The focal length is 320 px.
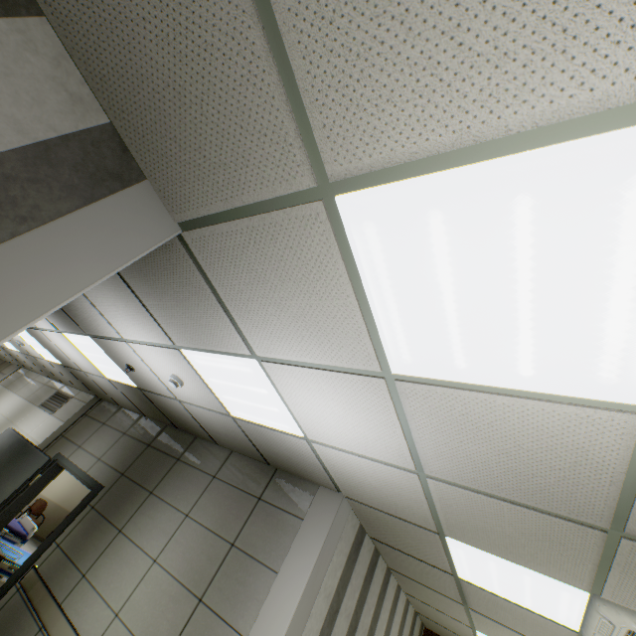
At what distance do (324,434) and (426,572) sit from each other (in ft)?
8.48

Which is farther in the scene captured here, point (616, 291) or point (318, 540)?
point (318, 540)

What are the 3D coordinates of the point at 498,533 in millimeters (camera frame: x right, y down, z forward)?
(1273, 1518, 2244)

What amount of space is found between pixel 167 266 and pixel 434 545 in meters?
3.34

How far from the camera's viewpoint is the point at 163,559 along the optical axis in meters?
3.45

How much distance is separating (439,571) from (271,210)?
4090 mm

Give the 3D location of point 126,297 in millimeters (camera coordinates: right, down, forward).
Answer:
(-1607, -171, 2672)

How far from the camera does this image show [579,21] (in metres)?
0.66

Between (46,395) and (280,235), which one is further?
(46,395)

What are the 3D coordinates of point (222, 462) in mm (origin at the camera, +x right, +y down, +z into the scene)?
(-1273, 1920, 4223)

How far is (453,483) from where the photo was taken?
2123 mm

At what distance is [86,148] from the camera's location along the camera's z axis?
1.41m

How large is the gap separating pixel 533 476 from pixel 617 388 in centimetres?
79

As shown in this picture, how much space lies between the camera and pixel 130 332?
3180mm

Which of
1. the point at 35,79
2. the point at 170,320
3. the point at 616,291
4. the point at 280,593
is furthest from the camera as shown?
the point at 280,593

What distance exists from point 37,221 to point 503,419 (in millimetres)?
2199

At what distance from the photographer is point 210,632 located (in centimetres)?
278

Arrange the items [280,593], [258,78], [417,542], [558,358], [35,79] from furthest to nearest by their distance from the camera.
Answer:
1. [417,542]
2. [280,593]
3. [35,79]
4. [558,358]
5. [258,78]

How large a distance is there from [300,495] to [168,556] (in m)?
1.58

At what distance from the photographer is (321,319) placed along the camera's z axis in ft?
5.45

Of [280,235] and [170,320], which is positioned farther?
[170,320]

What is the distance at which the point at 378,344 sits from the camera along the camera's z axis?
62.9 inches

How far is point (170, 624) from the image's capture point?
2.93 meters
